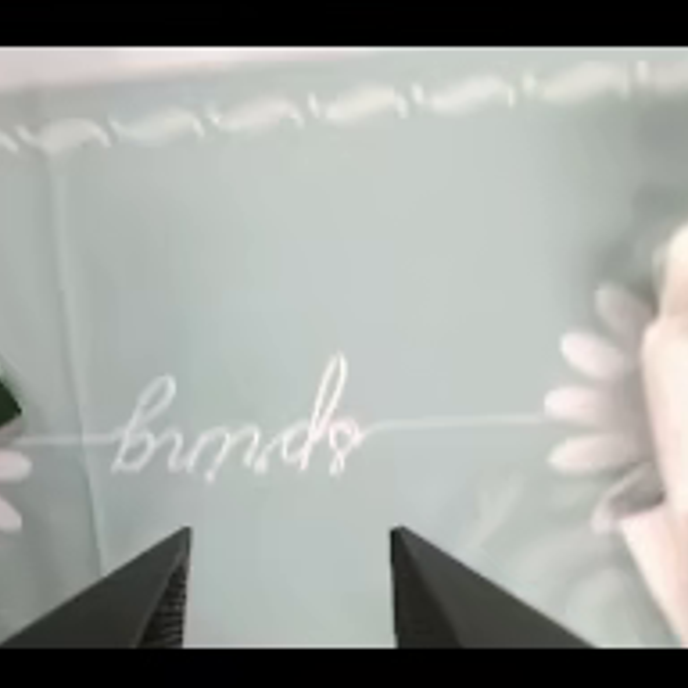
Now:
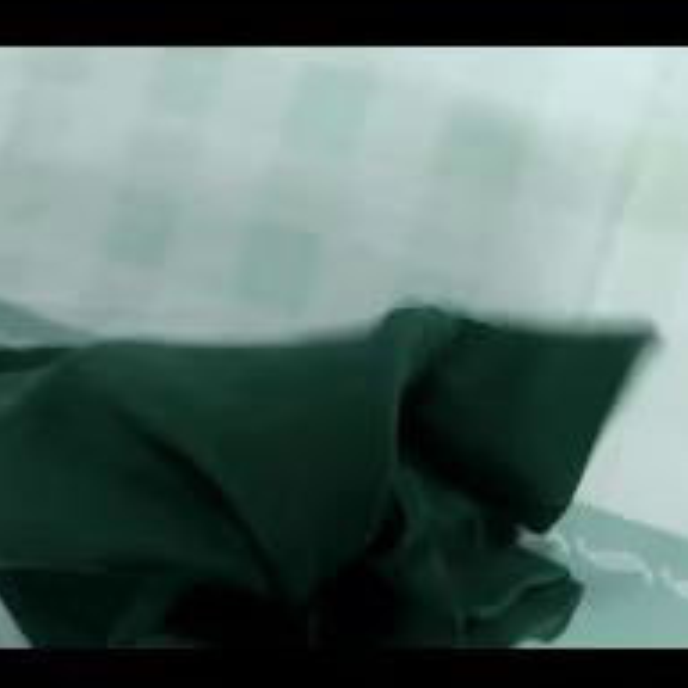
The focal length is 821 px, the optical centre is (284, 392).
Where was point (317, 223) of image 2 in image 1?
out of view
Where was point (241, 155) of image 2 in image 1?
out of view
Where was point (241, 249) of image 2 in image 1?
out of view
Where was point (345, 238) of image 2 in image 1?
out of view
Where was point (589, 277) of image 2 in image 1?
out of view
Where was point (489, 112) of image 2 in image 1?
out of view
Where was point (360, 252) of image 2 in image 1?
out of view
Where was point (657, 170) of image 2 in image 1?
out of view
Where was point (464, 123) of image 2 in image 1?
out of view
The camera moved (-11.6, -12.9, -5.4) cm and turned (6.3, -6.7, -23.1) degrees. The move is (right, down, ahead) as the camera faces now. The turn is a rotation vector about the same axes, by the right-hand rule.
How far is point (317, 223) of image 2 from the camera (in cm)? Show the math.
Match in image 1: out of view, so can't triangulate
Estimated depth ≈ 39.9 cm
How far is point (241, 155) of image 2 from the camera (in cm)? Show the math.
Match in image 1: out of view, so can't triangulate
Estimated depth ≈ 41.0 cm
